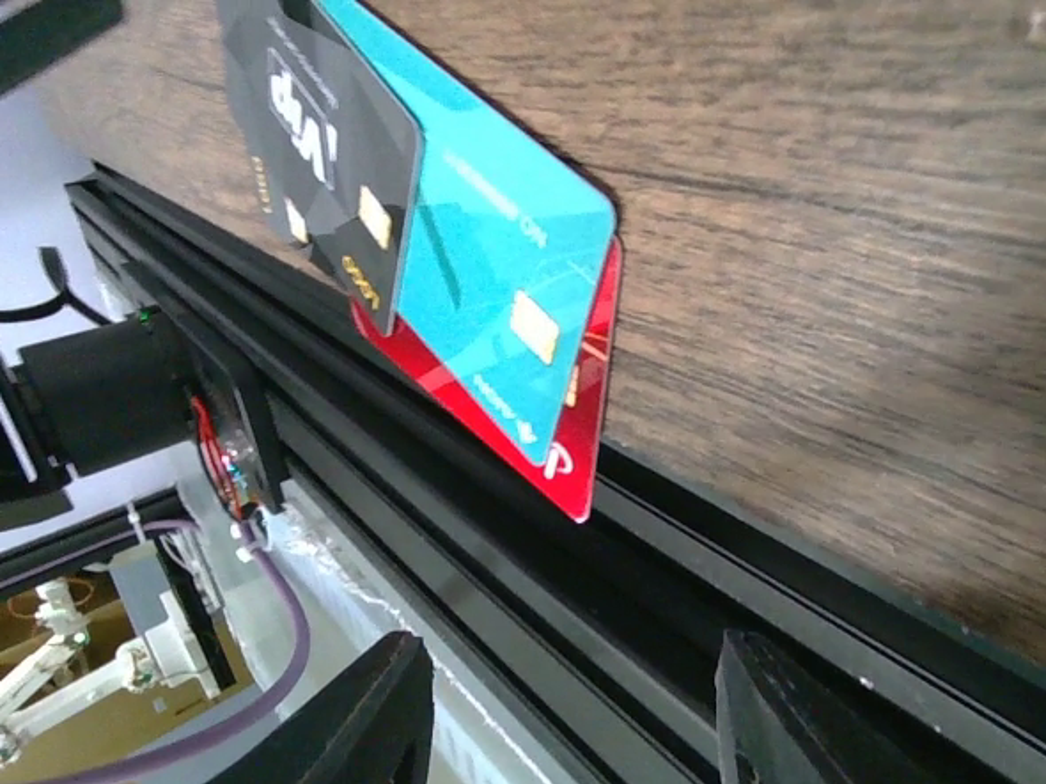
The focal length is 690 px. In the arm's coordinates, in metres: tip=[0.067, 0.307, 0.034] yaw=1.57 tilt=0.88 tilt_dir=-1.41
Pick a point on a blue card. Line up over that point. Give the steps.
Blue card: at (509, 231)
Where the gripper would land: (766, 543)
Gap right in the picture ~ -0.042 m
Gap up in the picture ~ 0.047 m
Picture right, in the arm's axes = (cos(yaw), sin(yaw)) = (cos(1.57), sin(1.57)) = (0.001, 1.000)
Picture up, in the arm's axes = (-sin(yaw), cos(yaw)) = (-1.000, 0.001)
Move = gap right * picture right + gap up * picture up = -0.042 * (0.001, 1.000) + 0.047 * (-1.000, 0.001) = (-0.047, -0.042) m
New position = tip + move = (0.067, 0.307) + (-0.047, -0.042) = (0.020, 0.265) m
Length of the move = sqrt((-0.047)**2 + (-0.042)**2) = 0.063 m
Lined up before the move (within 0.02 m)? 0.063 >= 0.02, so no
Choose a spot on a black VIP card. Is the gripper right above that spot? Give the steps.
Black VIP card: at (332, 141)
Where the gripper would land: (766, 543)
Gap right in the picture ~ -0.103 m
Gap up in the picture ~ 0.053 m
Picture right, in the arm's axes = (cos(yaw), sin(yaw)) = (cos(1.57), sin(1.57)) = (0.001, 1.000)
Picture up, in the arm's axes = (-sin(yaw), cos(yaw)) = (-1.000, 0.001)
Move = gap right * picture right + gap up * picture up = -0.103 * (0.001, 1.000) + 0.053 * (-1.000, 0.001) = (-0.053, -0.103) m
New position = tip + move = (0.067, 0.307) + (-0.053, -0.103) = (0.014, 0.204) m
Length of the move = sqrt((-0.053)**2 + (-0.103)**2) = 0.116 m
Lined up (within 0.02 m)? 0.116 >= 0.02, so no
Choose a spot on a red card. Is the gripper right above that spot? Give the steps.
Red card: at (564, 478)
Where the gripper would land: (766, 543)
Gap right in the picture ~ -0.029 m
Gap up in the picture ~ 0.006 m
Picture right, in the arm's axes = (cos(yaw), sin(yaw)) = (cos(1.57), sin(1.57)) = (0.001, 1.000)
Picture up, in the arm's axes = (-sin(yaw), cos(yaw)) = (-1.000, 0.001)
Move = gap right * picture right + gap up * picture up = -0.029 * (0.001, 1.000) + 0.006 * (-1.000, 0.001) = (-0.006, -0.029) m
New position = tip + move = (0.067, 0.307) + (-0.006, -0.029) = (0.061, 0.278) m
Length of the move = sqrt((-0.006)**2 + (-0.029)**2) = 0.030 m
Lined up (within 0.02 m)? 0.030 >= 0.02, so no
